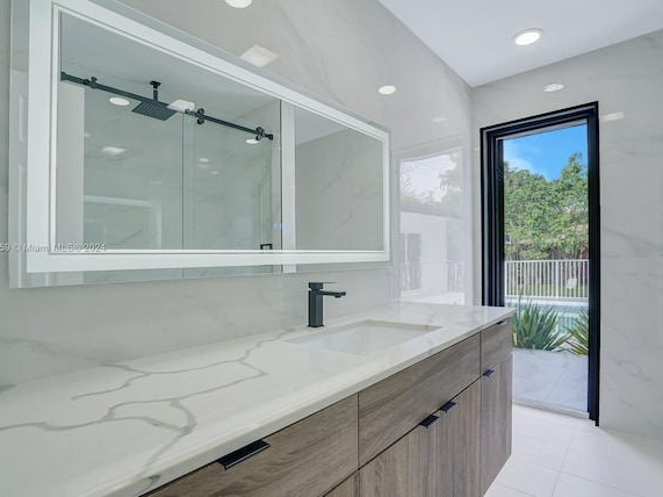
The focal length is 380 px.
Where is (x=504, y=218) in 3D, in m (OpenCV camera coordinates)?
(1.38, -0.24, 3.02)

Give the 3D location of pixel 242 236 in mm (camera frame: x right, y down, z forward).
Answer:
(-305, -41, 1284)

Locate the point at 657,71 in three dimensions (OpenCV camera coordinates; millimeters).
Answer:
(2013, -1092, 2347)

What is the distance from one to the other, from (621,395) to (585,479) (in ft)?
2.57

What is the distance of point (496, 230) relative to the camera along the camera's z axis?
10.0 ft

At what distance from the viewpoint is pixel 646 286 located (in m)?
2.37

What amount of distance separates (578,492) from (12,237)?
248cm

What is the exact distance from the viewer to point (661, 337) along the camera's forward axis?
7.63 feet

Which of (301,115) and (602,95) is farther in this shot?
(602,95)

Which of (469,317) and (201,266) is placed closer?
(201,266)

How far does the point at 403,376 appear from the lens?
3.32 ft

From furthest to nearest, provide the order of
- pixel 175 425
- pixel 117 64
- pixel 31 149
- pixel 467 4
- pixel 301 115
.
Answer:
pixel 467 4, pixel 301 115, pixel 117 64, pixel 31 149, pixel 175 425

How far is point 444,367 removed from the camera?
4.04ft

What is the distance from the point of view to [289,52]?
147 cm

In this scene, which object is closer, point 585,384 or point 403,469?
point 403,469

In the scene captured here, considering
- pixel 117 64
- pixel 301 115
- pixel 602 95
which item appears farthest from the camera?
pixel 602 95

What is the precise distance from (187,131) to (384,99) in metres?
1.24

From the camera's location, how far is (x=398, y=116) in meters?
2.15

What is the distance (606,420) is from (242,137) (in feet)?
9.39

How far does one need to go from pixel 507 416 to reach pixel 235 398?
1.71 metres

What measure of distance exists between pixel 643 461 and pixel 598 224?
55.7 inches

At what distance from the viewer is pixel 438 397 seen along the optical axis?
1.20m

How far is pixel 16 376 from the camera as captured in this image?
2.65 ft
